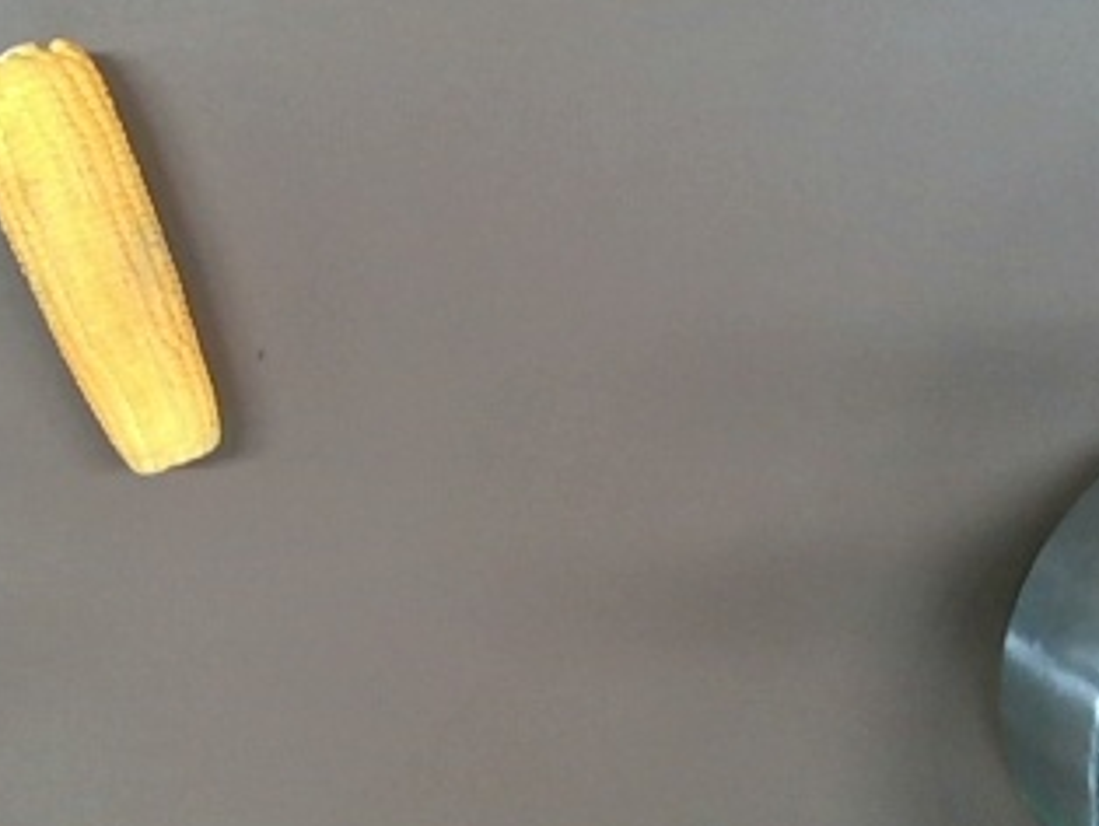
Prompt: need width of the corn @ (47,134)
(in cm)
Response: ~4.7 cm

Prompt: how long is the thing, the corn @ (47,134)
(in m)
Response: ~0.152 m

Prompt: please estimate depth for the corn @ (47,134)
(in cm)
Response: ~45.0 cm

